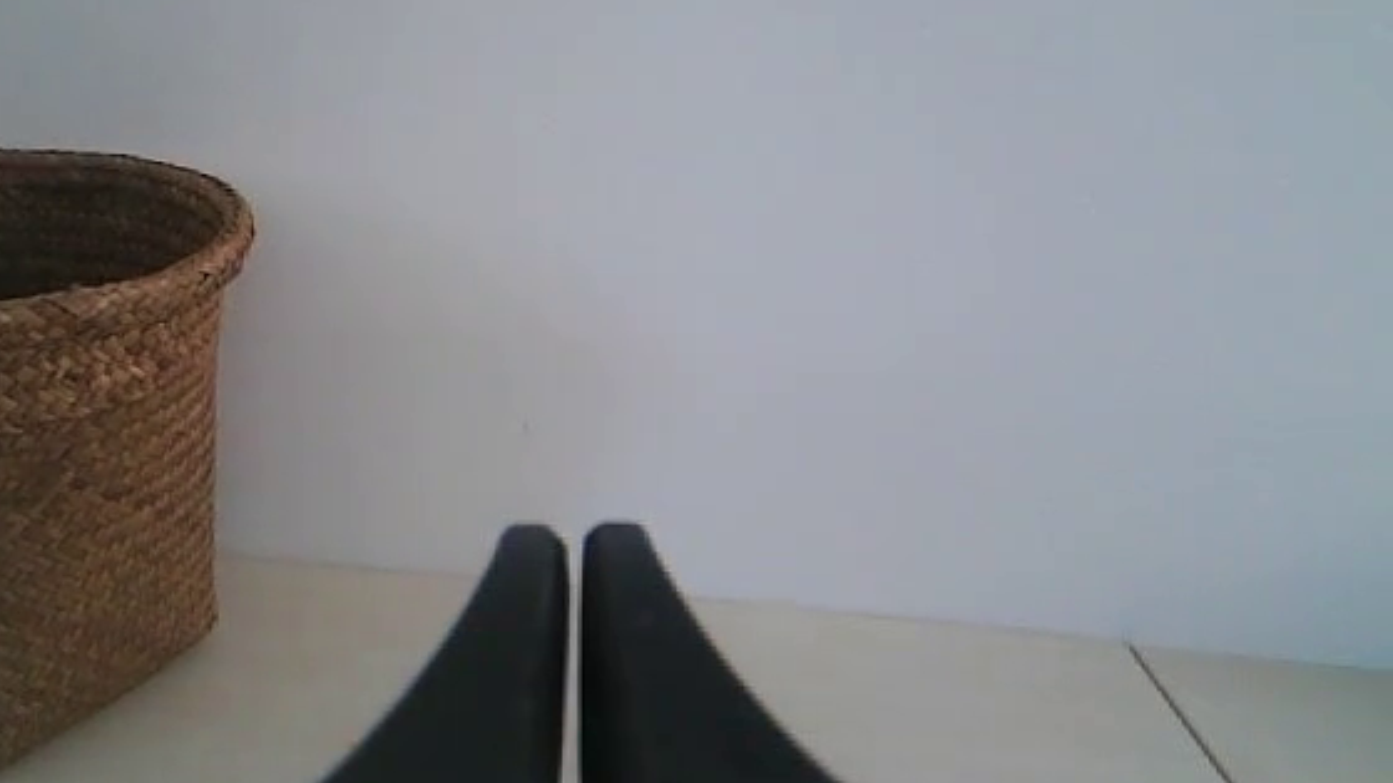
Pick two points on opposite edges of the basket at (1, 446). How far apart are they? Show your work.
Actual size ≈ 30.9 cm
Edge pixels: (28, 152), (28, 749)
Size in the image = 749 - 152 = 597 px
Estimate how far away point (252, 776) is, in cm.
57.2
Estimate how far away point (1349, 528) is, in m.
0.718
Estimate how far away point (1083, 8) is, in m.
0.613
